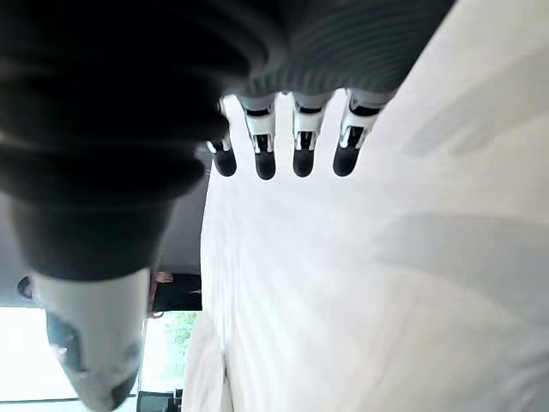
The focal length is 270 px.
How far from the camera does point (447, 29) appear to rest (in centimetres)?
16.5

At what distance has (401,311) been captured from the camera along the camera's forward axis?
0.181 m

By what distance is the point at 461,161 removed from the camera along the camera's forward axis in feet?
0.494

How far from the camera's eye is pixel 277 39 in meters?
0.063

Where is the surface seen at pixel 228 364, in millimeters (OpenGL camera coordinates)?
(-77, -340, -637)

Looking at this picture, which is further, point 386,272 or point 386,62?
point 386,272

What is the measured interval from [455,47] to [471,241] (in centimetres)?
11.3

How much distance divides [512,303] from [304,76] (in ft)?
0.455

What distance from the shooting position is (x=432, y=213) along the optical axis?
6.45 inches

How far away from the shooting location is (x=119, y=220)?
0.205 ft

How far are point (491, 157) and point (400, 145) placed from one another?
2.32 inches

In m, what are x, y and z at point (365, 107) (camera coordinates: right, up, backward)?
(0.050, 0.053, -0.130)

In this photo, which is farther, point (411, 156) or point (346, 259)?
point (346, 259)

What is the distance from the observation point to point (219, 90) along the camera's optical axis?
65 mm

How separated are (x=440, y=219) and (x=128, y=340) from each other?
6.63 inches

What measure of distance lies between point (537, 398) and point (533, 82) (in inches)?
5.49

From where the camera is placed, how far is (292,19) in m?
0.061

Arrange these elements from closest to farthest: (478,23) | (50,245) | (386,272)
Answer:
(50,245)
(478,23)
(386,272)

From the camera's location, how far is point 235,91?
79 millimetres

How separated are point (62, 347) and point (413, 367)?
0.612 feet

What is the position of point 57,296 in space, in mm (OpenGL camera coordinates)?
(-50, -19, -67)

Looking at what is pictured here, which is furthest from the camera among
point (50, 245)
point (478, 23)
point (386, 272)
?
point (386, 272)
